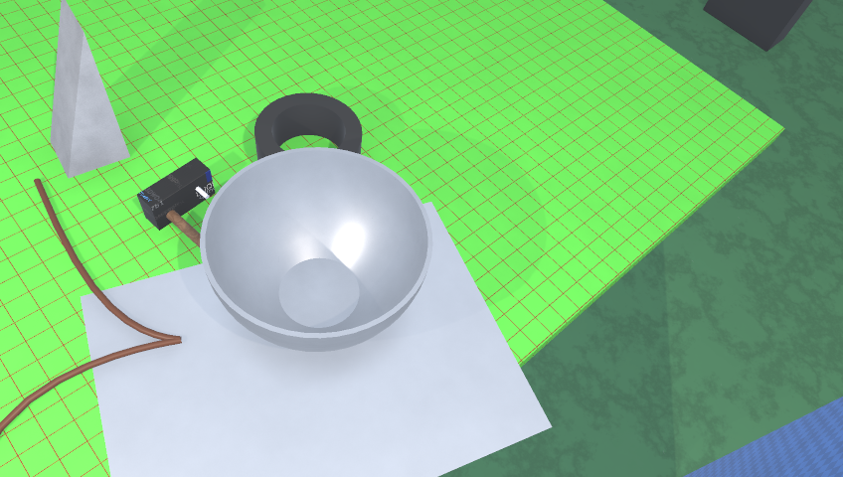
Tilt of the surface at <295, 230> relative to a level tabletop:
49 degrees
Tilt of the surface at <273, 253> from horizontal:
47 degrees
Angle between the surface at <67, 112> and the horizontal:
69 degrees
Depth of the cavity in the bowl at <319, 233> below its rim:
0.100 m
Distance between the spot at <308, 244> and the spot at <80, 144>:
0.245 m
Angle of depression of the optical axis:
55 degrees
